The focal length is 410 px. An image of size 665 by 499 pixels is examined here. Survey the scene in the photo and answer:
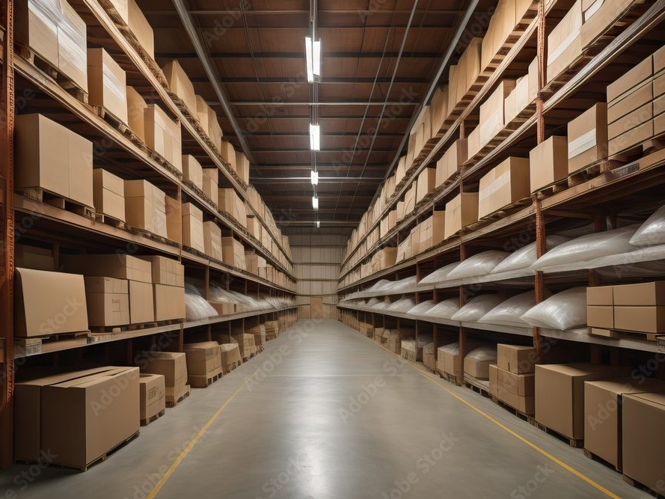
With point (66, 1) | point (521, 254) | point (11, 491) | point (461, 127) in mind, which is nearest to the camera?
point (11, 491)

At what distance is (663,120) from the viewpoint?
9.23 feet

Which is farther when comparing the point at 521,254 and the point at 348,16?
the point at 348,16

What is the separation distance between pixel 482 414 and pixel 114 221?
14.8ft

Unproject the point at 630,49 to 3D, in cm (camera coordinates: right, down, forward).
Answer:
(259, -174, 366)

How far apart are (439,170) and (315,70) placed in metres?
2.84

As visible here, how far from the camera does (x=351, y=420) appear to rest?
4572mm

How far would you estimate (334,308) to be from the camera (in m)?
29.8

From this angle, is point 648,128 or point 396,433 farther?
point 396,433

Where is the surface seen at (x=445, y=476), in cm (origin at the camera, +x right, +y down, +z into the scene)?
(83, 168, 308)

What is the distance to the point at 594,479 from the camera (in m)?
3.01

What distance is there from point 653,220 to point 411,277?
664 centimetres

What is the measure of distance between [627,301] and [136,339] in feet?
22.8

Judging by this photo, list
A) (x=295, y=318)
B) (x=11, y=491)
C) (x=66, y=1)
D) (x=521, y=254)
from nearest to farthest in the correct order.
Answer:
(x=11, y=491)
(x=66, y=1)
(x=521, y=254)
(x=295, y=318)

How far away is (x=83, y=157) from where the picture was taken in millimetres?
3540

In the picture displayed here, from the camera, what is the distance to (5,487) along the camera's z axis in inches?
108

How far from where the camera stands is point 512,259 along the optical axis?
4.78m

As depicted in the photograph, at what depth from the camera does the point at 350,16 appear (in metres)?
7.60

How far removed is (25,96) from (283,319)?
666 inches

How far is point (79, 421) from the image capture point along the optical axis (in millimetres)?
3035

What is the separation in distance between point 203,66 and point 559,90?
7078 mm

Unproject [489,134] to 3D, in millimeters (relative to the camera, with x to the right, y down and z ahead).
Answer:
(2061, -1514, 5491)

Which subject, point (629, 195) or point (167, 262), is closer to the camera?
point (629, 195)
